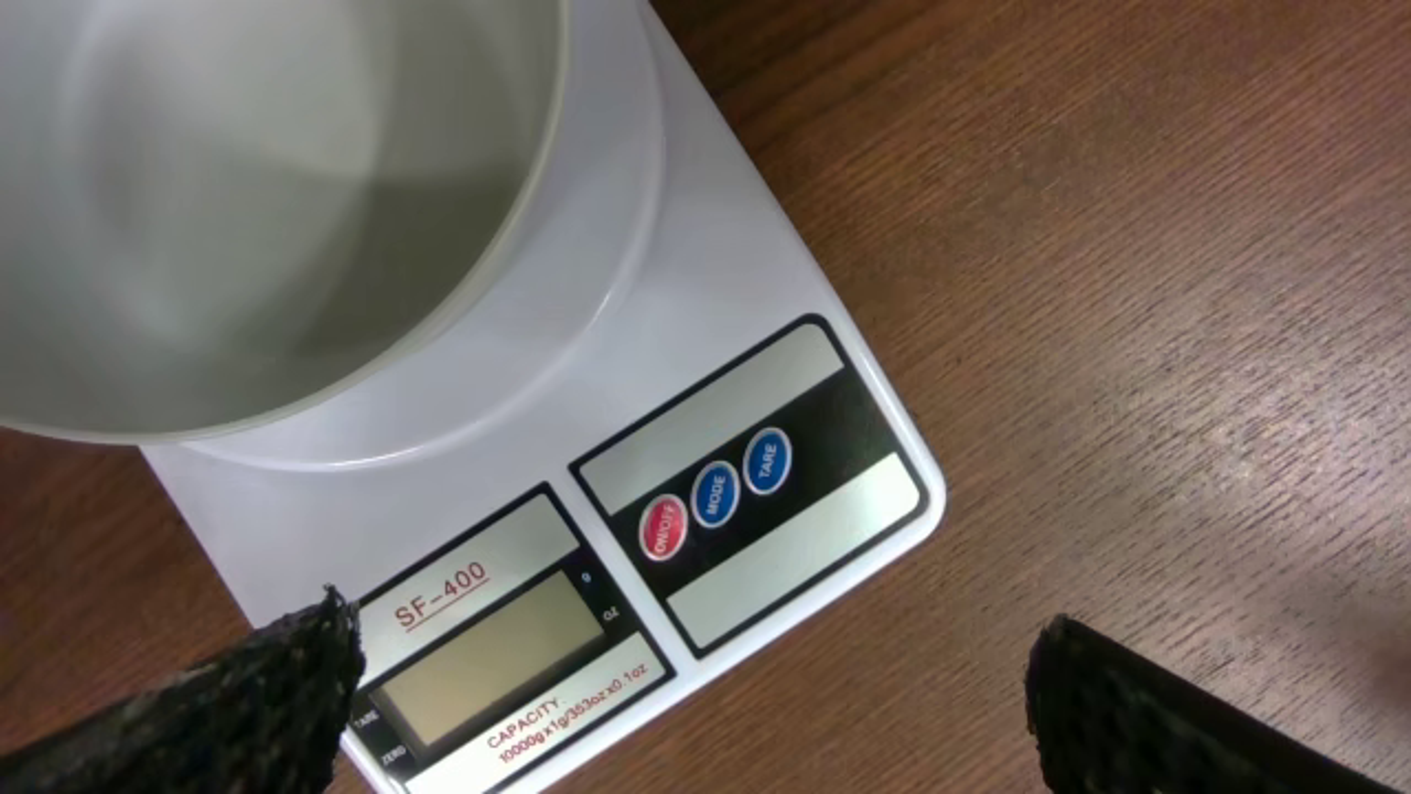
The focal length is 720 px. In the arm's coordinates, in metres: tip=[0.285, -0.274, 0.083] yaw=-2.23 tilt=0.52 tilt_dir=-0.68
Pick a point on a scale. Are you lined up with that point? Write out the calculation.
Scale: pixel (589, 514)
Spot straight below the gripper: (698, 561)
Gap right in the picture ~ -0.025 m
Gap up in the picture ~ 0.011 m
Picture right, in the arm's axes = (cos(yaw), sin(yaw)) = (cos(-2.23), sin(-2.23)) = (-0.612, -0.790)
Picture up, in the arm's axes = (-sin(yaw), cos(yaw)) = (0.790, -0.612)
Move = gap right * picture right + gap up * picture up = -0.025 * (-0.612, -0.790) + 0.011 * (0.790, -0.612) = (0.024, 0.013) m
Target = tip + move = (0.285, -0.274) + (0.024, 0.013) = (0.309, -0.261) m
Length of the move = sqrt(0.024**2 + 0.013**2) = 0.027 m
Lined up (within 0.02 m)? 0.027 >= 0.02, so no
